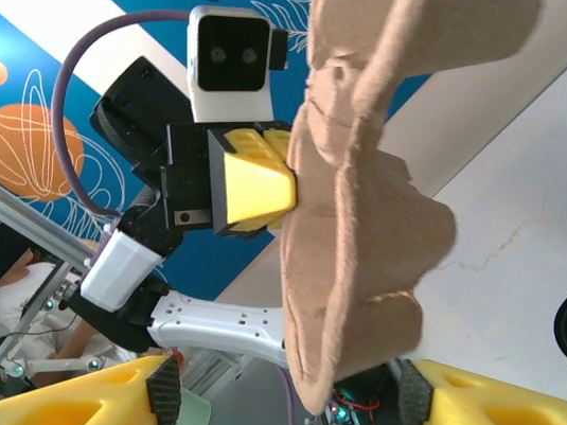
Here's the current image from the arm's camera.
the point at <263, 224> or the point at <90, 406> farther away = the point at <263, 224>
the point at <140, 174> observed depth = 0.341 metres
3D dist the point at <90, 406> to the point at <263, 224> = 0.144 metres
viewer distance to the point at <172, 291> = 0.552 metres
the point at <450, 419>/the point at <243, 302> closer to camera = the point at <450, 419>
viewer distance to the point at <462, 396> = 0.070 metres
